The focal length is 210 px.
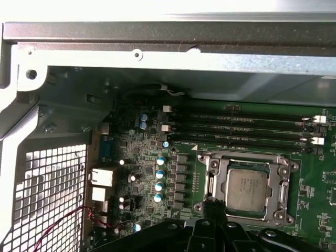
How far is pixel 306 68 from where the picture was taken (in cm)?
7.4

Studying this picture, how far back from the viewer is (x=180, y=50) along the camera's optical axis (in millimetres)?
81

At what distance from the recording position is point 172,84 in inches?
7.44

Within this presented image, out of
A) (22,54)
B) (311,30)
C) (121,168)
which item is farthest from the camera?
(121,168)

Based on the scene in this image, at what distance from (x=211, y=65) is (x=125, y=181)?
192 millimetres

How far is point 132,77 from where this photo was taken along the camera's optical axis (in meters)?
0.161

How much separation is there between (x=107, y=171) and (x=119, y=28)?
158 mm

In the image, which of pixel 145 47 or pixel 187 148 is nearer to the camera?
pixel 145 47

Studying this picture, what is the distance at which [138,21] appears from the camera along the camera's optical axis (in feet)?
0.272

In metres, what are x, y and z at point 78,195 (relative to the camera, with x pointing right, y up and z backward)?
(-0.086, -0.064, -0.200)

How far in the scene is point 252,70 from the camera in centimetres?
7.7

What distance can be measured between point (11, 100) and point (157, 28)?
75 mm

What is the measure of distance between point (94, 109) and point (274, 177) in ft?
0.598

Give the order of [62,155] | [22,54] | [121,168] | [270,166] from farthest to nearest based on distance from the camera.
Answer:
[121,168] → [270,166] → [62,155] → [22,54]

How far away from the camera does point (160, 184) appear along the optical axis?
22.9cm

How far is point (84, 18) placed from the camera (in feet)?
0.283

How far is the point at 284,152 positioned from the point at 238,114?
6.1 cm

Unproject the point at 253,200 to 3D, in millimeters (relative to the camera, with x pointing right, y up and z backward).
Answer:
(88, -72, -210)

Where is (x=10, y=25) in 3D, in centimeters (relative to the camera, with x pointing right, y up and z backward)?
(-7.0, 4.7, -9.2)

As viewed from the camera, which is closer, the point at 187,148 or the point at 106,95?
the point at 106,95

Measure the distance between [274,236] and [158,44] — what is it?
4.18 inches

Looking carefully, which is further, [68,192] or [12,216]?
[68,192]

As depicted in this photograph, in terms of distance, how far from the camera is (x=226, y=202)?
215 mm
